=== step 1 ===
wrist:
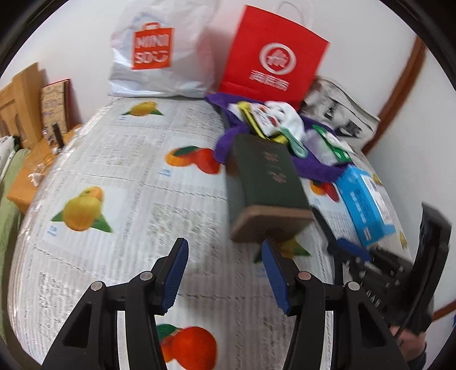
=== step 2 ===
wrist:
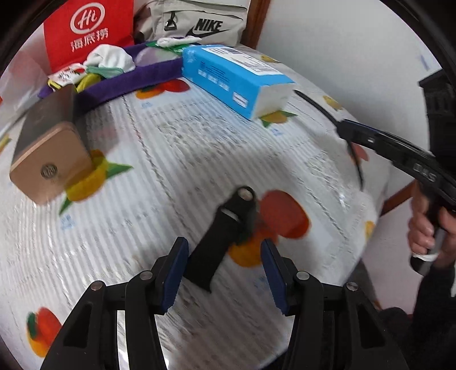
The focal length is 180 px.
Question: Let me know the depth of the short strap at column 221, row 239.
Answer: That's 131 mm.

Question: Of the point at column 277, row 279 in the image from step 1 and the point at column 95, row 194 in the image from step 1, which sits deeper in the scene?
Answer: Looks like the point at column 95, row 194 in the image from step 1.

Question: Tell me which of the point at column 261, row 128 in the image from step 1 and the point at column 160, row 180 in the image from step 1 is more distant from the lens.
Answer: The point at column 261, row 128 in the image from step 1 is deeper.

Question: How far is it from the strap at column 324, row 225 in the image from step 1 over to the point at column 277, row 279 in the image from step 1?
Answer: Approximately 172 mm.

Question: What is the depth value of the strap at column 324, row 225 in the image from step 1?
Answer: Depth: 214 mm.

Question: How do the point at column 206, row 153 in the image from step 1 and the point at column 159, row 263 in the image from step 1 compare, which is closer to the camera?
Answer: Closer: the point at column 159, row 263 in the image from step 1

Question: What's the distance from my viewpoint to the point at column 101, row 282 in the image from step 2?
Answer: That's 63 mm.

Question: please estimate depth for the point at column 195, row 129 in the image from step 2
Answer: 181 mm.

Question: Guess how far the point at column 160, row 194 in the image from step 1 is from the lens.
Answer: The camera is 201 mm from the point at column 160, row 194 in the image from step 1.

